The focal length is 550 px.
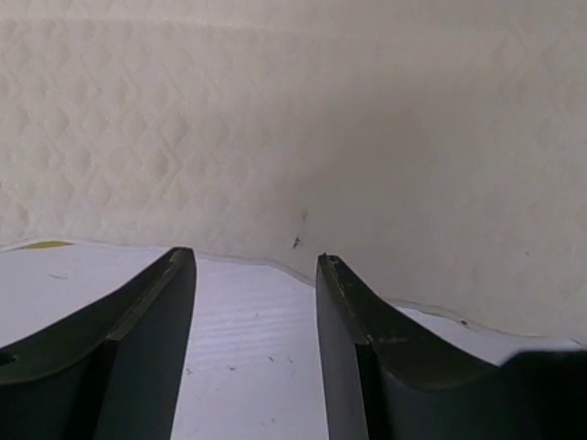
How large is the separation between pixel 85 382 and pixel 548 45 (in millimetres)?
181

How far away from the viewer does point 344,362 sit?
0.295ft

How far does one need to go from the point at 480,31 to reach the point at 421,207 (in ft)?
0.214

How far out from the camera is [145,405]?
0.324ft

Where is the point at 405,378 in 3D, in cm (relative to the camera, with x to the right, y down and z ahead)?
(1.3, 1.8, 6.4)

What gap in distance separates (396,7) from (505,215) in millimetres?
85

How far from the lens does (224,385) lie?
0.336 meters

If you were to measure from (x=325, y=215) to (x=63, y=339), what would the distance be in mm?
134

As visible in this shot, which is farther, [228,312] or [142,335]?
[228,312]

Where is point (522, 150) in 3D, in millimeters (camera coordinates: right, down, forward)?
(81, -25, 194)

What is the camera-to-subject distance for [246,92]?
205 millimetres

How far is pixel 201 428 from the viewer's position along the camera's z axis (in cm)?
34.5

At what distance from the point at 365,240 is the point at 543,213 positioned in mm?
64

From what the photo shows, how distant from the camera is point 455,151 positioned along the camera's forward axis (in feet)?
0.649

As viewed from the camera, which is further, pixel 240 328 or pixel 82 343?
pixel 240 328

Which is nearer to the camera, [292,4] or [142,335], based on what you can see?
[142,335]

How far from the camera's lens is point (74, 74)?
8.15 inches

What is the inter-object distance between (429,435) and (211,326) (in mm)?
285

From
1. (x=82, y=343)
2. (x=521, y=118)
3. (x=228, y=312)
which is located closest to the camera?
(x=82, y=343)

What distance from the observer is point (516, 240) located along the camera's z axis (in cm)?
20.2

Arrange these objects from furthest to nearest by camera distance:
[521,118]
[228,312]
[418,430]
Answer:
[228,312]
[521,118]
[418,430]

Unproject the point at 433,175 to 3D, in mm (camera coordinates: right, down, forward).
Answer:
(51, -16, 200)

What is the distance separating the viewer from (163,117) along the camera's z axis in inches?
8.10
